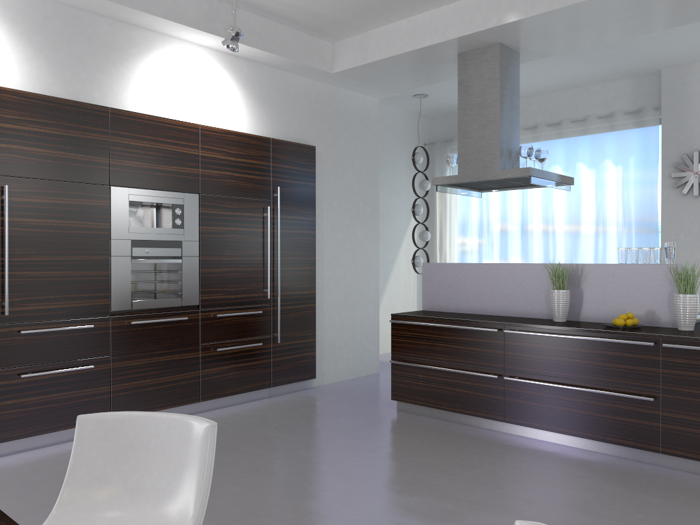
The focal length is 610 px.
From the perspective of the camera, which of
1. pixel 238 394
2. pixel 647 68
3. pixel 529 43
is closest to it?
pixel 529 43

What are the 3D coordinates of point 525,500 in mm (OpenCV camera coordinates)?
(973, 1318, 3364)

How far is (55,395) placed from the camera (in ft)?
14.2

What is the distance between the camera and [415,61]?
226 inches

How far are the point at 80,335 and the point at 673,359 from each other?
408 cm

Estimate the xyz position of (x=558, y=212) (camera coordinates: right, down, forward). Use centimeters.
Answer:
(270, -65, 785)

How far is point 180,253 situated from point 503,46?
329 cm

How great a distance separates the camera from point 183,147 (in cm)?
510

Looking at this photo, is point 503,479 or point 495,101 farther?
point 495,101

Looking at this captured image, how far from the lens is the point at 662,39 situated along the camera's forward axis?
6.00 metres

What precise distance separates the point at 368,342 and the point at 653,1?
14.1ft

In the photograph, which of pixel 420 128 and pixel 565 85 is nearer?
pixel 565 85

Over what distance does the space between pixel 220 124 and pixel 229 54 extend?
2.17 ft

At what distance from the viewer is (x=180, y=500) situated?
6.40 ft

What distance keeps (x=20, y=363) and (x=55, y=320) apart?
0.36m

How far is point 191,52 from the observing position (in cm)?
523

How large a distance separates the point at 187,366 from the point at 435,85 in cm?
463

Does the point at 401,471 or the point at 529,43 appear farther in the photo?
the point at 529,43

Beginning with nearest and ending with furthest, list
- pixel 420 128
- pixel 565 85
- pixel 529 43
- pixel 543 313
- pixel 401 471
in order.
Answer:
1. pixel 401 471
2. pixel 543 313
3. pixel 529 43
4. pixel 565 85
5. pixel 420 128

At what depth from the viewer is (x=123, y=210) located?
185 inches

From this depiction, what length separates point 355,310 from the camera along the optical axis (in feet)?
22.3

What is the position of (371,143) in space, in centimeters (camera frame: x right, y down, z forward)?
(25, -137, 700)

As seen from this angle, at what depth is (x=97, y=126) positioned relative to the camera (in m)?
4.56
